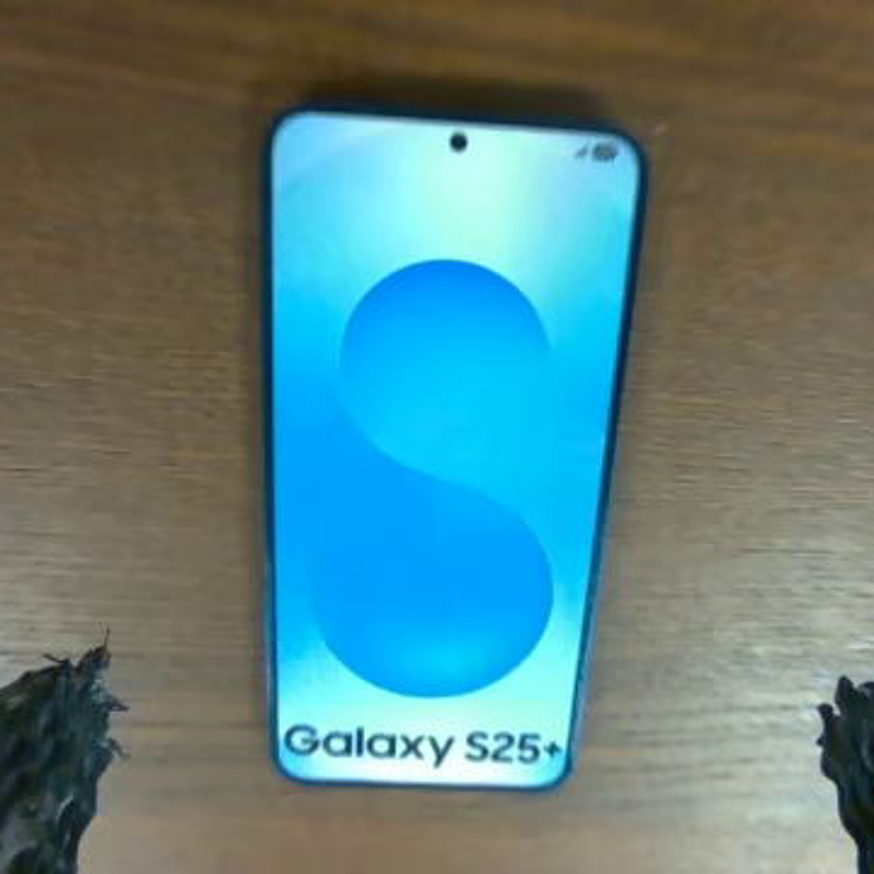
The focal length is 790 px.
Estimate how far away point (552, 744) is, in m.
0.196
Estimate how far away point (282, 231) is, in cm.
15.7
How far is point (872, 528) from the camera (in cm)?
19.4
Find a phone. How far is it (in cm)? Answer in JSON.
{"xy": [457, 222], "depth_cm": 15.8}
